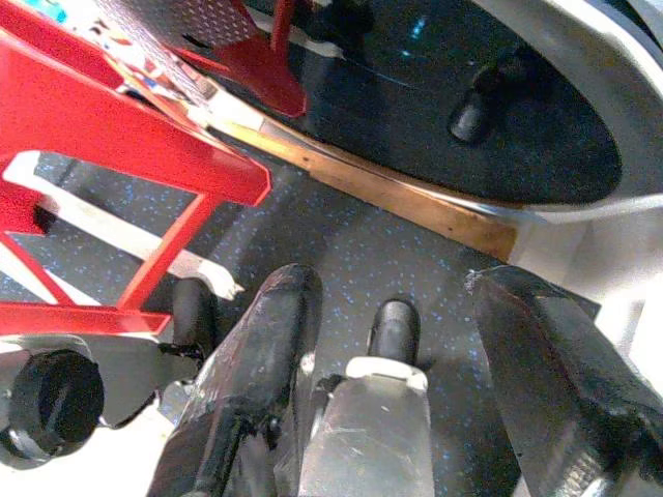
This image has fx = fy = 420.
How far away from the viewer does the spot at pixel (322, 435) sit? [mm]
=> 226 mm
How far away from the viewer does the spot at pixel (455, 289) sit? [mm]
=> 636 mm
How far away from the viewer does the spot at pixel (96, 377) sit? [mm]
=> 385 mm
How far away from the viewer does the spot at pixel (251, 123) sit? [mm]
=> 706 mm
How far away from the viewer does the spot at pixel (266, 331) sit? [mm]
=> 67 mm
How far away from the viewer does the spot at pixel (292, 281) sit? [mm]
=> 82 mm
